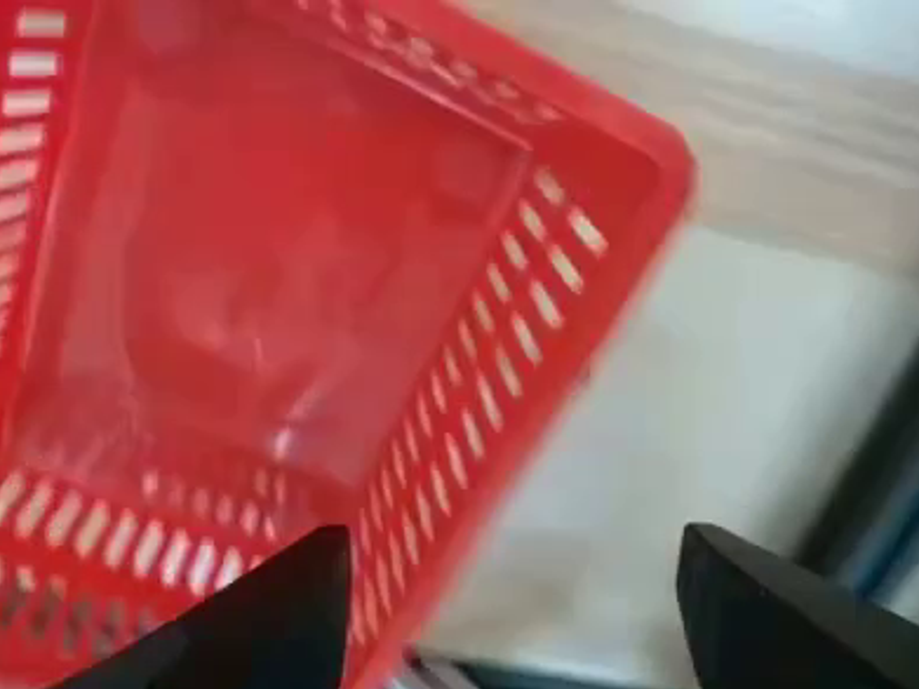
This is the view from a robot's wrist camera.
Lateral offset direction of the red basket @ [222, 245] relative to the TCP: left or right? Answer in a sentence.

I'm going with left.

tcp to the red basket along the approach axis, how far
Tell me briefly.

Close to 83 millimetres.

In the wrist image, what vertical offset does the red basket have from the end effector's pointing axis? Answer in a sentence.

Go 33 millimetres up.

